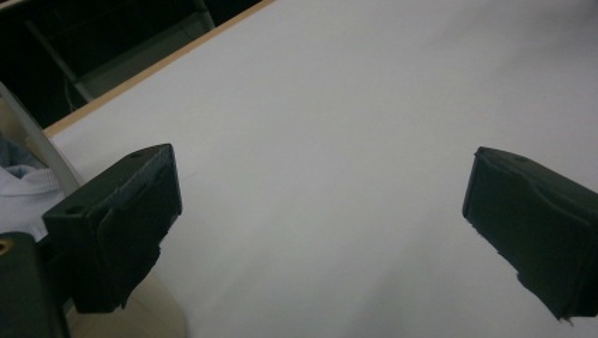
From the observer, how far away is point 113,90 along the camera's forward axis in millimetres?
468

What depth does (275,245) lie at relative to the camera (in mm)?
171

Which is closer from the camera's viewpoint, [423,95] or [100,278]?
[100,278]

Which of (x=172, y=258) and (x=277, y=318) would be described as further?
(x=172, y=258)

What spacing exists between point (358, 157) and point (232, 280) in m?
0.110

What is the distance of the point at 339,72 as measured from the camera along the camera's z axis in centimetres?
29.1

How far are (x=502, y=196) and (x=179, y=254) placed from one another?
0.554 feet

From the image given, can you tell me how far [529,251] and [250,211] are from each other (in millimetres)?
150

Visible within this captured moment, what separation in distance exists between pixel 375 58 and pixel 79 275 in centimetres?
28.9

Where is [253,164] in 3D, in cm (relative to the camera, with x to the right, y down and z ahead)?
(-3.4, -0.4, 22.6)

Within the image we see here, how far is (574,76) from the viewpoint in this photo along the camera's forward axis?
0.208 m

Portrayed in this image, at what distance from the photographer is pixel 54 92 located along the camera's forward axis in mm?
1389

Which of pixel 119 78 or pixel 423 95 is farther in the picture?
pixel 119 78

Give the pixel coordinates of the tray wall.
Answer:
[43, 151]

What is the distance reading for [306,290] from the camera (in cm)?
14.9

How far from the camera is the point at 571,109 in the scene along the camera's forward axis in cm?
18.8

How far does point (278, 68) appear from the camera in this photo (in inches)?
13.00

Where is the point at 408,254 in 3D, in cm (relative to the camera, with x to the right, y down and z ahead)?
(5.3, 4.2, 14.9)
